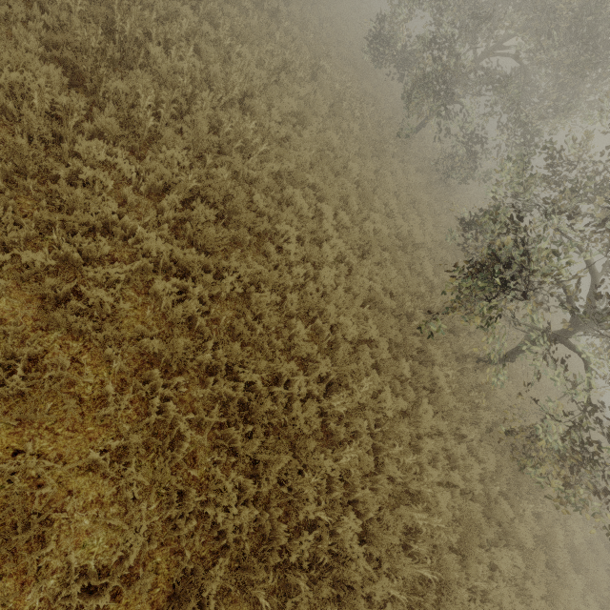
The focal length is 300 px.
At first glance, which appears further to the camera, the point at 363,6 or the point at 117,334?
the point at 363,6

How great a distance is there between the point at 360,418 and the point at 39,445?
521 cm

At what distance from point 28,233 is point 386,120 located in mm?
16608

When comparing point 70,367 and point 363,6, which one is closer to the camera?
point 70,367

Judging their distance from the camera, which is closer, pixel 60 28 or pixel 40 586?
pixel 40 586

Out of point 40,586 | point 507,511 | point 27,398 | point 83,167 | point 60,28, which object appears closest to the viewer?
point 40,586

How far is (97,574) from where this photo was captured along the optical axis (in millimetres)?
3484

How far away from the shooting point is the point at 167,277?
18.2 feet

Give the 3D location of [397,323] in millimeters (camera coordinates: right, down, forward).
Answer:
(2661, 532, 8734)

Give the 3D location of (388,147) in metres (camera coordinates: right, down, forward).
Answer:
(4.18, -7.91, 15.30)

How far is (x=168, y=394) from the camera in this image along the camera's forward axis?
15.0 ft

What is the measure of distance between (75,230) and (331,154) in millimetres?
8776

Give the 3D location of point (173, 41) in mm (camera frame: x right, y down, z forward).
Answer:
(-3347, -6730, 7789)

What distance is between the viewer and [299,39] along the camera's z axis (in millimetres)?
13844

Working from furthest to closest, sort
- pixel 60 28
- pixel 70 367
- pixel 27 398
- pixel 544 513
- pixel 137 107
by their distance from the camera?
pixel 544 513
pixel 60 28
pixel 137 107
pixel 70 367
pixel 27 398

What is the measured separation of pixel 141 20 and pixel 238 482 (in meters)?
11.1

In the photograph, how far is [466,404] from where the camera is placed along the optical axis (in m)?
8.70

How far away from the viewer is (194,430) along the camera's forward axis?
4.61 meters

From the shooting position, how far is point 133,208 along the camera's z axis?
225 inches

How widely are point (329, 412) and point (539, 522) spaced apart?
8339 mm

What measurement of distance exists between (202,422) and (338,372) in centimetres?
294

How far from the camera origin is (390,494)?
6.45 m

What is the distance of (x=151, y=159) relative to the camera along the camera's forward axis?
5793 mm
